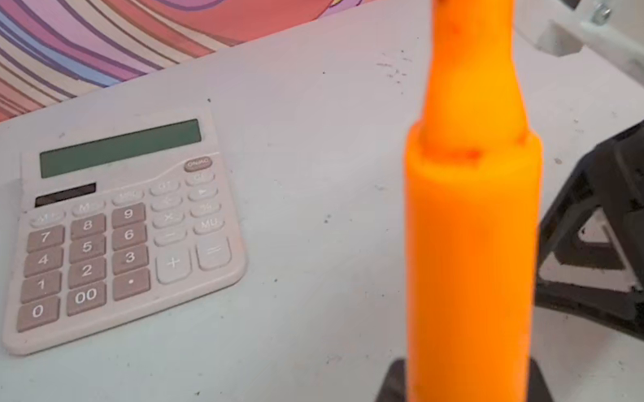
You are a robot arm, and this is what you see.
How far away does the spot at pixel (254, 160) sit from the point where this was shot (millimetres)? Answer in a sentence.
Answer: From where the picture was taken, the spot at pixel (254, 160) is about 457 mm away.
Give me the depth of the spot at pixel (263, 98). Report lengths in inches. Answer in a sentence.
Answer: The distance between the lens and the spot at pixel (263, 98) is 21.0 in.
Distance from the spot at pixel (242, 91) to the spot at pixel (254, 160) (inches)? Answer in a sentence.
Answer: The estimated distance from the spot at pixel (242, 91) to the spot at pixel (254, 160) is 4.6 in.
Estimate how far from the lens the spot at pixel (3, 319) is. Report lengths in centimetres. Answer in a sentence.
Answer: Relative to the camera, the spot at pixel (3, 319) sits at a depth of 36.9 cm.
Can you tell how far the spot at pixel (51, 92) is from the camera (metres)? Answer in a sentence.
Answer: Looking through the camera, the spot at pixel (51, 92) is about 0.596 m away.
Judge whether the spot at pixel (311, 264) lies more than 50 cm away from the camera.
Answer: no
